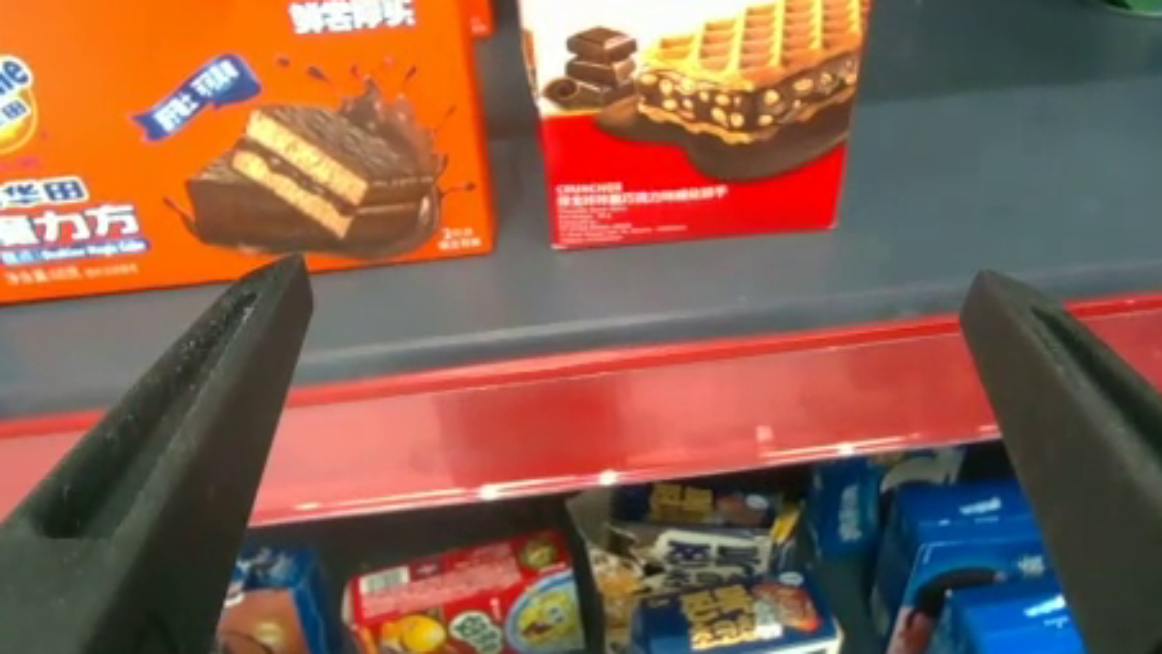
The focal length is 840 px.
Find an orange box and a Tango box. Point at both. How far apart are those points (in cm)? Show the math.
Orange box: at (160, 114), depth ≈ 24.8 cm
Tango box: at (698, 50), depth ≈ 24.6 cm
Gap in the image plane ≈ 16.1 cm
Depth gap = 24.8 - 24.6 = 0.2 cm
Total distance = √(gap in the image plane² + depth gap²) = √(16.1² + 0.2²) = 16.1 cm
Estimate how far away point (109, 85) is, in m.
0.242
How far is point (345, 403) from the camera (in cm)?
25.1
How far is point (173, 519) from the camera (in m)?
0.083
